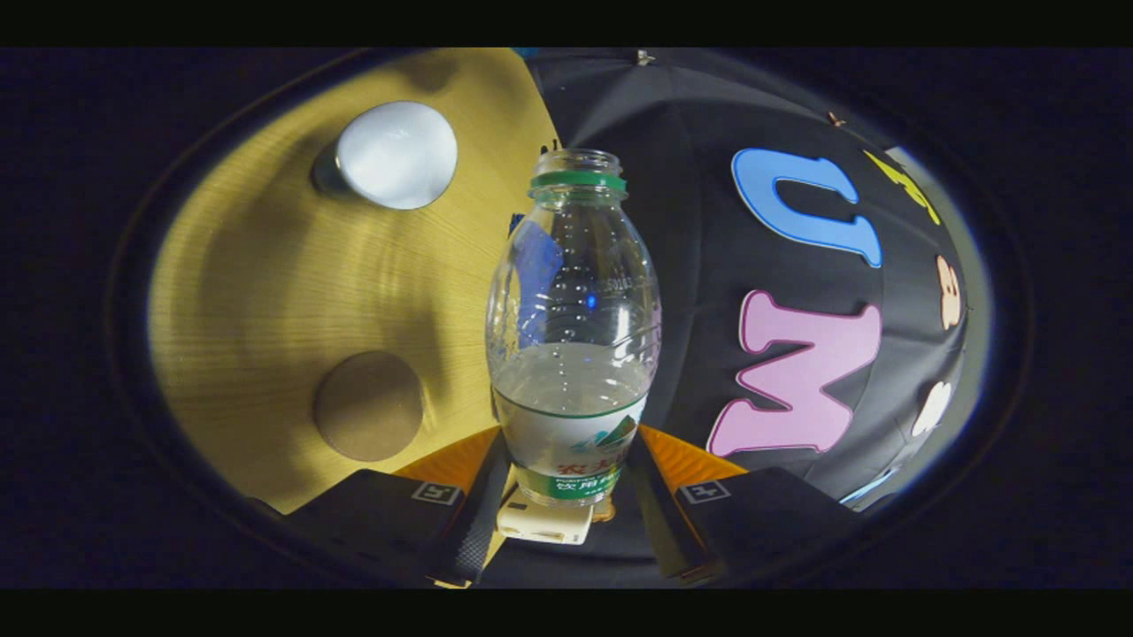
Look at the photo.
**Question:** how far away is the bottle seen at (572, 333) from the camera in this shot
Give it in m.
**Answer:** 0.088 m

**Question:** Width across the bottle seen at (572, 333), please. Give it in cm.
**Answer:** 6.0 cm

